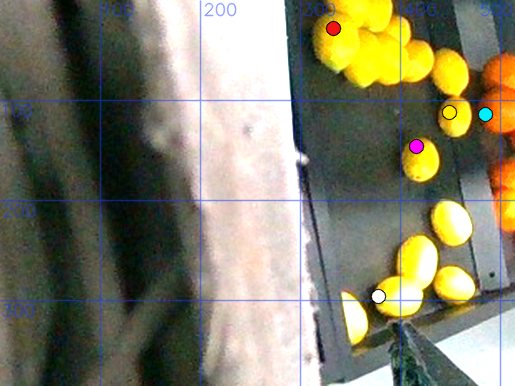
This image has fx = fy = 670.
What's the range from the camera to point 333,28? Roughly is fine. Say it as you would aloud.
eight hundred eighty-two millimetres

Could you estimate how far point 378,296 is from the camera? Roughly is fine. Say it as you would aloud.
eight hundred sixty-seven millimetres

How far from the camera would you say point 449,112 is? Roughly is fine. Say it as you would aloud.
nine hundred ninety-three millimetres

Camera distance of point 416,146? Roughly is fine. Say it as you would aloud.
nine hundred fifty-seven millimetres

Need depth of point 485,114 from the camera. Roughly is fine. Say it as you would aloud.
one thousand twenty-four millimetres

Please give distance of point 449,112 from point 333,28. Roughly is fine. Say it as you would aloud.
two hundred thirty-five millimetres

